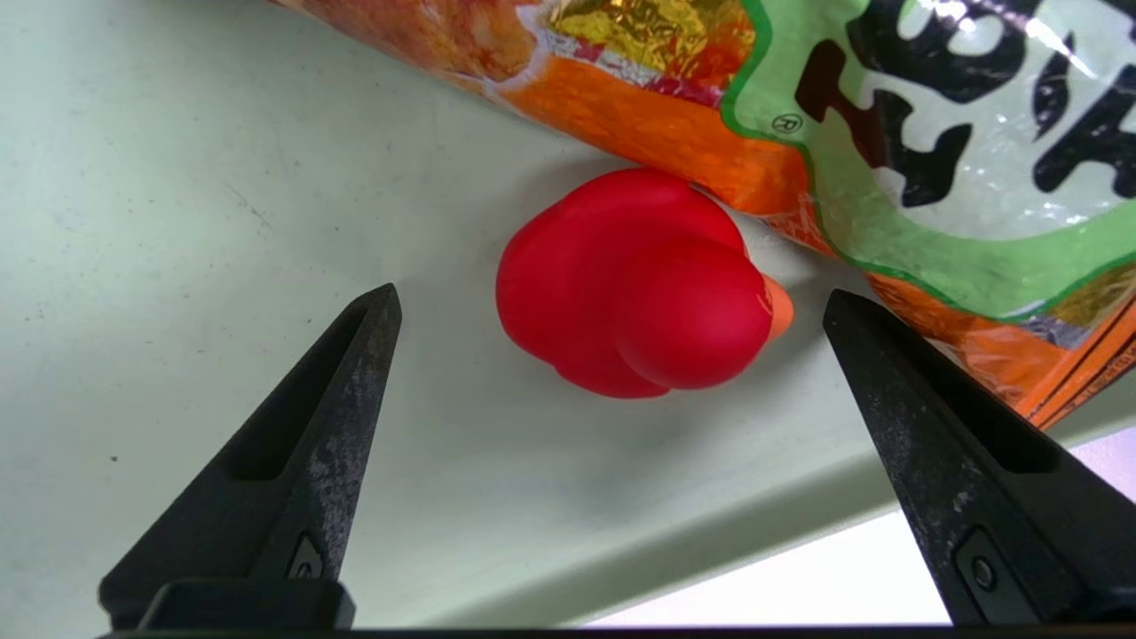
Query: narrower than 0.026m, the red toy seen at (635, 283)? Yes or no?
Result: no
Query: The red toy seen at (635, 283) and the chip bag seen at (887, 142): which is further from the camera?
Result: red toy
Query: Any idea how far the chip bag seen at (887, 142) is from the red toy seen at (635, 283)? Measure in m. Digits only.
Result: 0.041
